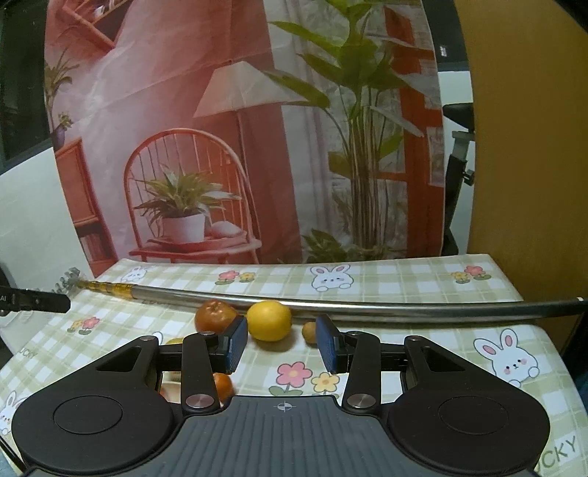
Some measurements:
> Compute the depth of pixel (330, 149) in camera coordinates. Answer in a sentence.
From where the picture was taken, pixel (330, 149) is about 23.6 inches away.
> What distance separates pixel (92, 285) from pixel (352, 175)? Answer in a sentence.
Pixel (352, 175) lies at a distance from pixel (92, 285) of about 26.7 inches.
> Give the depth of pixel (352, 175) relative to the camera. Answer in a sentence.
Measured from the camera, pixel (352, 175) is 24.2 inches away.
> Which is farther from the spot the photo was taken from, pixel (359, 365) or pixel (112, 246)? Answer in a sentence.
When pixel (359, 365) and pixel (112, 246) are compared by camera distance, the farther is pixel (112, 246).
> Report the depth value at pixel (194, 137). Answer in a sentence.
The estimated depth of pixel (194, 137) from the camera is 24.7 inches.
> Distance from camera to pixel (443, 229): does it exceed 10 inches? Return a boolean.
True
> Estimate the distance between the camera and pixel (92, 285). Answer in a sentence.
The camera depth at pixel (92, 285) is 21.3 inches.
